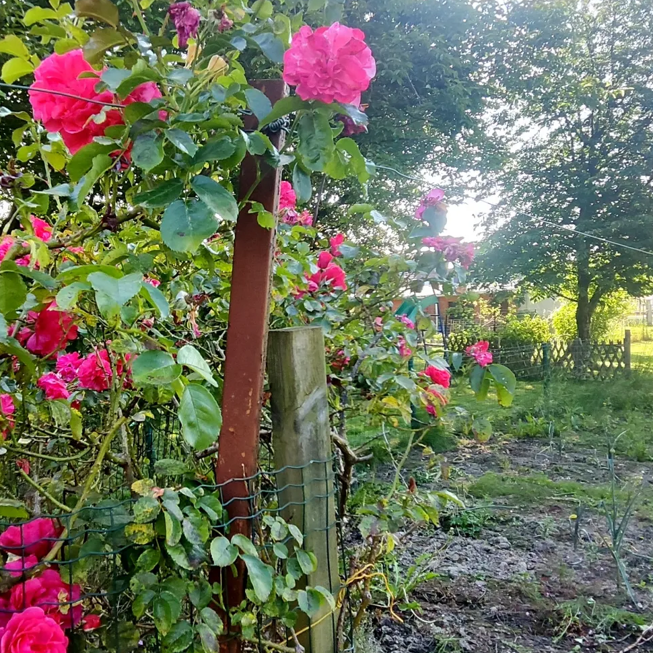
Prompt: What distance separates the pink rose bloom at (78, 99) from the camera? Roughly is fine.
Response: 66 cm

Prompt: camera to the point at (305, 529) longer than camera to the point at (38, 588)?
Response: yes

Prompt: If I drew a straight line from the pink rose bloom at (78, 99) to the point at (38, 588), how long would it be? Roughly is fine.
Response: 45 cm

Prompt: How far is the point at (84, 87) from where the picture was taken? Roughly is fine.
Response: 66 cm

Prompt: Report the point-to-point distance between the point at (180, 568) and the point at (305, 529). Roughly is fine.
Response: 18 cm

